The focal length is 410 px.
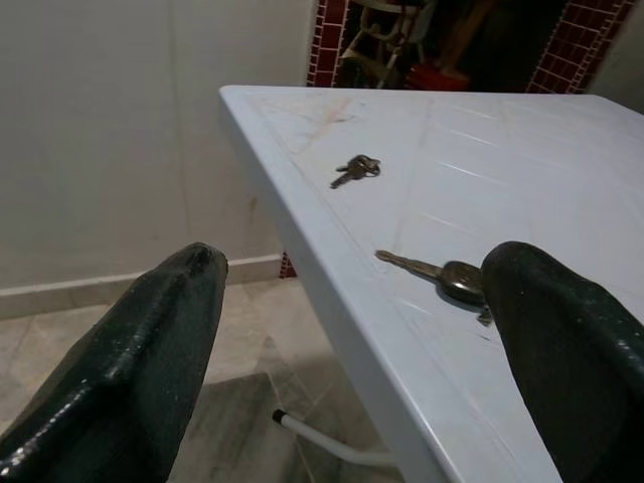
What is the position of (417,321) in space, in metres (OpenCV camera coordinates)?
(0.055, 0.050, 0.237)

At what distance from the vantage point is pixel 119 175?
91.0cm

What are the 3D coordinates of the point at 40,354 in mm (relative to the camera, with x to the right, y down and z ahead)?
(-651, 276, 941)

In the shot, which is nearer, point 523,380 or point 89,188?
point 523,380

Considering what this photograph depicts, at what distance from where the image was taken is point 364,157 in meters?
0.38

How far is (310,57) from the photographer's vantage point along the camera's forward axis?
2.980 feet

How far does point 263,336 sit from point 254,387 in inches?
5.92

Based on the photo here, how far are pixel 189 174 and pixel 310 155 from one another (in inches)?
26.02

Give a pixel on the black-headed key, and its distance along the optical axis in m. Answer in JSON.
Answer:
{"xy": [450, 281], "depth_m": 0.258}

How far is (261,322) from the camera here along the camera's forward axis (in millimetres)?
1119

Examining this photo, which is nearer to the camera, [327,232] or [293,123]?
[327,232]

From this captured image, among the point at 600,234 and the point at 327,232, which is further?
the point at 600,234

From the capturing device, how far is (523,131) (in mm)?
561

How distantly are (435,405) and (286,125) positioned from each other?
0.33 metres

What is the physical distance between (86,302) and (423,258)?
40.93 inches

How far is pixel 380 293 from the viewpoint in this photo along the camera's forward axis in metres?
0.25

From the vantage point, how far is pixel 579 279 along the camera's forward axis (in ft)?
0.25

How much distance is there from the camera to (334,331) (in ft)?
0.84
